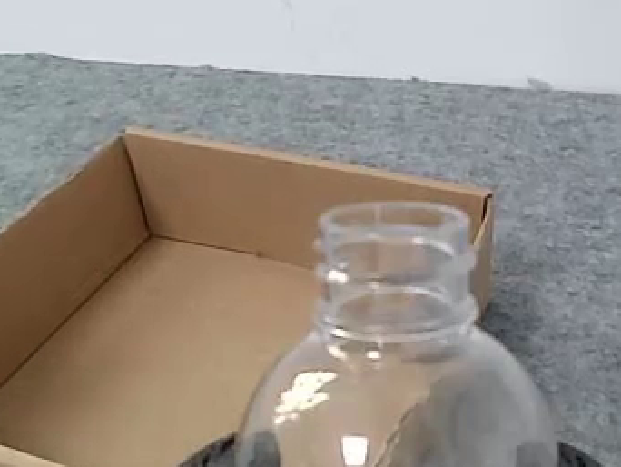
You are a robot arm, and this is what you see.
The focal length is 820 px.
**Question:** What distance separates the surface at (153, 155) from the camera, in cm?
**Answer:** Its depth is about 33.7 centimeters.

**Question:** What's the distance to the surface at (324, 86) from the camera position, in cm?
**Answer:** Looks like 46.8 centimeters.

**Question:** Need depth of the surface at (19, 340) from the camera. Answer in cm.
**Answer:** Looks like 30.8 centimeters.

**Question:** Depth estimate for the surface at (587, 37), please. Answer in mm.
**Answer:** 419 millimeters from the camera.

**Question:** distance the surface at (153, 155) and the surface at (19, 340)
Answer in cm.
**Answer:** The distance is about 8.5 centimeters.

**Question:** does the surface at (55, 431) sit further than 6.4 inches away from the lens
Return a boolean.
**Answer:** True

